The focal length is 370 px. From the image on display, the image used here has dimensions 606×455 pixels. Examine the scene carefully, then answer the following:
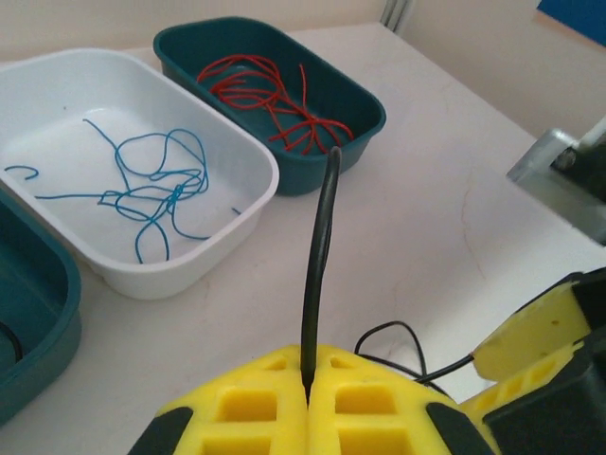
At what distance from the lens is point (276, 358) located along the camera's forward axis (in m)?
0.08

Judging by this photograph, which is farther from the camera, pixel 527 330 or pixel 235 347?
pixel 235 347

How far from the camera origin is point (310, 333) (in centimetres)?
7.6

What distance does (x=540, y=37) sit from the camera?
1.902ft

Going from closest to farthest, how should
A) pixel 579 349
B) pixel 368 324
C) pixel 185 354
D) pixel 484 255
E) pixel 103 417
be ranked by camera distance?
1. pixel 579 349
2. pixel 103 417
3. pixel 185 354
4. pixel 368 324
5. pixel 484 255

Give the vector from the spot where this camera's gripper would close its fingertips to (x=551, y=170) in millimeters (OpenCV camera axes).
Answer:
(82, -54, 31)

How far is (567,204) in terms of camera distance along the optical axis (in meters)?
0.12

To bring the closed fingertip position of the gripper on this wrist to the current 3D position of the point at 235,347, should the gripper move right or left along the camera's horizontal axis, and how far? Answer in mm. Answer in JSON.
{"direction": "left", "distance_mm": 52}

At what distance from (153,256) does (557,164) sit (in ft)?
0.90

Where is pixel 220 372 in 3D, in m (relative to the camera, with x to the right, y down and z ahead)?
(-0.058, 0.101, 0.257)

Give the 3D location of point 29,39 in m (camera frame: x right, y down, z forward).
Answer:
(-0.308, -0.211, 0.414)

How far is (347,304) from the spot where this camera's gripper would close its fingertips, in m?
0.23

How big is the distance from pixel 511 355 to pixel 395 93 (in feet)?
1.51

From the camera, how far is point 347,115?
43.8cm

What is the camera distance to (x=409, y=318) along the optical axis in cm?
32.2

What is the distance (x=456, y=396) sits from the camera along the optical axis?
28.7 centimetres

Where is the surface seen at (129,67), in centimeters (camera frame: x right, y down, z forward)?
(-16.9, -15.5, 35.9)

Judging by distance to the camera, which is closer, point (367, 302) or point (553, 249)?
point (367, 302)

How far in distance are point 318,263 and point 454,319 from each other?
0.30m

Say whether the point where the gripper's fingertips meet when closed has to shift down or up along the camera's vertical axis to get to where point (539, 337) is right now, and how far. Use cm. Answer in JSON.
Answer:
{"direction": "down", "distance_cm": 1.9}

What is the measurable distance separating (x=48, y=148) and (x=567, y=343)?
417mm

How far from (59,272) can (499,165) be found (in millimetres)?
514

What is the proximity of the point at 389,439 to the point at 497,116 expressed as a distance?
647 millimetres

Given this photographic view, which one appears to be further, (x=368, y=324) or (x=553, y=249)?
(x=553, y=249)

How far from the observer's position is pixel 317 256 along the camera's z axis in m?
0.08

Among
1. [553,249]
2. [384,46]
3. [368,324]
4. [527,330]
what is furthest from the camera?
[384,46]

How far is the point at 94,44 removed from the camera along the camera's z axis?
458mm
